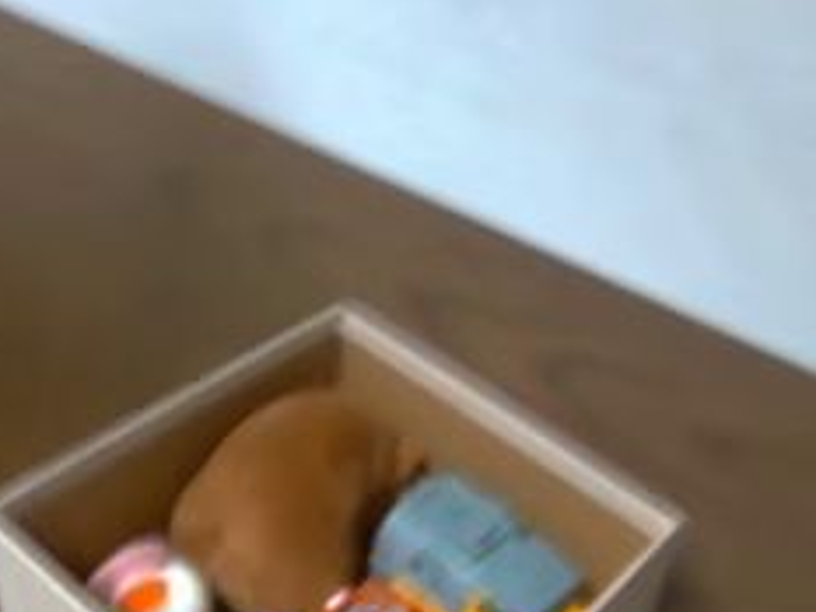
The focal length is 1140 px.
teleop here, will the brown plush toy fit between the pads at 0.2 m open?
yes
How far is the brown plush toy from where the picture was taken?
approximately 0.459 m
